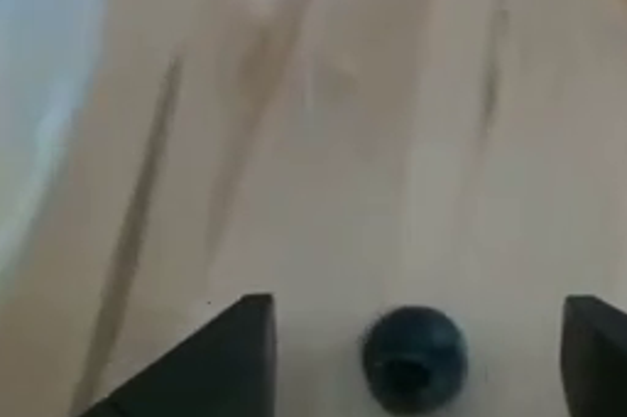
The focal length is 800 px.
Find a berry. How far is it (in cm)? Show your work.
Position in the image: (417, 359)
Edge pixels: (363, 363), (466, 363)
Span in pixels = 466 - 363 = 103 px
Physical span: about 1.5 cm
Depth = focal length * physical span / span in pixels = 800 * 1.5 / 103 = 11.7 cm
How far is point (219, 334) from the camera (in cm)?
9.0
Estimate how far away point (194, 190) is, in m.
0.132
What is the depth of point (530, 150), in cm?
13.8
